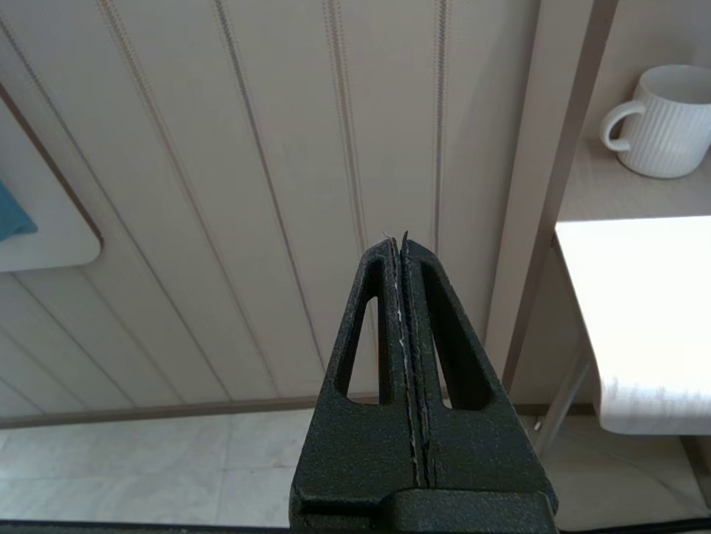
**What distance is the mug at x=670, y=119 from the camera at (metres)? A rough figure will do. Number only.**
0.47

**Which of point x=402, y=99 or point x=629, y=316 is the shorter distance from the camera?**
point x=629, y=316

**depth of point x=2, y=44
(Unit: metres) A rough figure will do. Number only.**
0.50

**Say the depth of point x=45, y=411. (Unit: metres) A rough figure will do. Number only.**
1.03

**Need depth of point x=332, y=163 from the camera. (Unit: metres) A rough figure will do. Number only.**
0.62

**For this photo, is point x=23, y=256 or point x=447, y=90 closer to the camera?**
point x=447, y=90

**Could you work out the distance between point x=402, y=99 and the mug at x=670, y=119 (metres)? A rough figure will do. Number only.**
0.27

